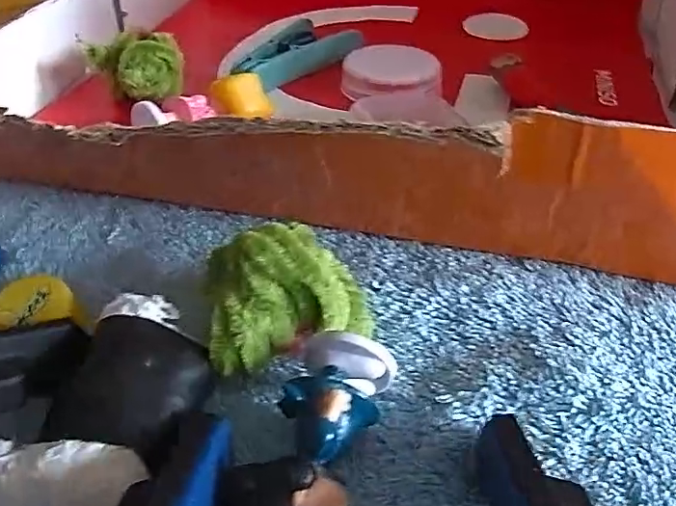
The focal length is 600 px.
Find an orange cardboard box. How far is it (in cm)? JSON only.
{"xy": [674, 203], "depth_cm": 12.3}
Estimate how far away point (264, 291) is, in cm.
12.5
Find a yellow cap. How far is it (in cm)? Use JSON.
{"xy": [37, 300], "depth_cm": 14.0}
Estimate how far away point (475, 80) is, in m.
0.23
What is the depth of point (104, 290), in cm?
15.9
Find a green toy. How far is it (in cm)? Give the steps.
Position in the image: (272, 286)
Opposite edges: (211, 313), (347, 270)
Size in the image = sqrt((347 - 211)^2 + (313 - 270)^2) = 143 px
True size: about 3.2 cm
Distance from the camera = focal length * true size / size in the image = 600 * 3.2 / 143 = 13.4 cm
